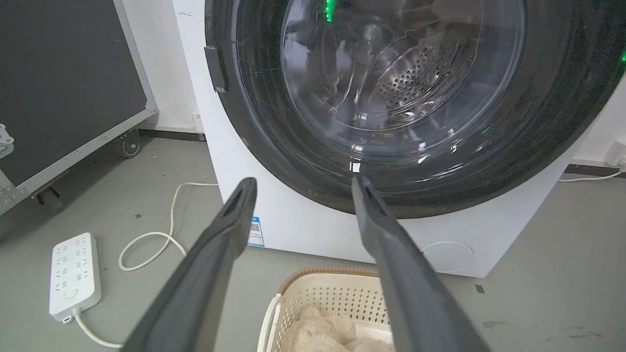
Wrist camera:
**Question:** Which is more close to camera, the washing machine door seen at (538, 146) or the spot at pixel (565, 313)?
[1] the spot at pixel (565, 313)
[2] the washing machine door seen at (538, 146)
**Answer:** [2]

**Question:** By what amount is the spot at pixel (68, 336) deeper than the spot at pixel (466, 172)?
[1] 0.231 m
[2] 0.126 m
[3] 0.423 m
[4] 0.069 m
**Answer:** [2]

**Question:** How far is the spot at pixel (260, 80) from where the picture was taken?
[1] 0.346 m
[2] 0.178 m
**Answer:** [1]

